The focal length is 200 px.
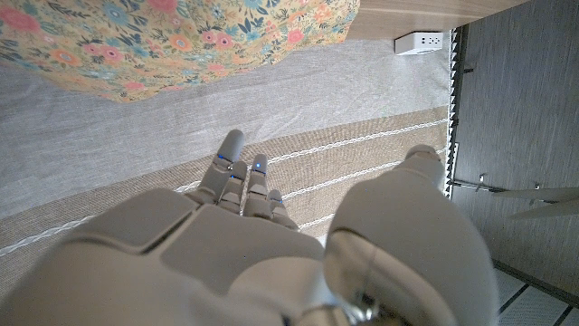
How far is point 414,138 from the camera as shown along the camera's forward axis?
2.523 ft

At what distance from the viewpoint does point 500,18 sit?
4.858ft

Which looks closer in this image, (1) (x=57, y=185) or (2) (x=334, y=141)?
(1) (x=57, y=185)

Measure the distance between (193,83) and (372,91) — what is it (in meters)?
0.547

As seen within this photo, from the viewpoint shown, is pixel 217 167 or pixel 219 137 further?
pixel 219 137

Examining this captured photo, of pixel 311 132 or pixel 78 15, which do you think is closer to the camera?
pixel 78 15

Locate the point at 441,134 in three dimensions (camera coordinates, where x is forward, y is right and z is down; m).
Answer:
(0.825, 0.610, -0.134)

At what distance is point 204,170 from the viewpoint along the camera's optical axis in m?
0.503

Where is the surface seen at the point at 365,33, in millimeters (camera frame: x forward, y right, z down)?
(570, 203, -355)

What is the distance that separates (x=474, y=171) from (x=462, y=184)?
0.445 feet

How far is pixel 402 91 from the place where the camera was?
711 mm

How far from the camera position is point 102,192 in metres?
0.431

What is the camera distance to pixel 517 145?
1.483 meters

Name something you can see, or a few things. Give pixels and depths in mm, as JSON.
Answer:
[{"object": "paper", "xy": [181, 36], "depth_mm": 200}]

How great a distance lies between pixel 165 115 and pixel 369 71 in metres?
0.594

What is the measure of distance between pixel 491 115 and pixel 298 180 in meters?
1.869

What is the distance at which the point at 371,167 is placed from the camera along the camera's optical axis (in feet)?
2.336

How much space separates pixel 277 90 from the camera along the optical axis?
1.766 feet
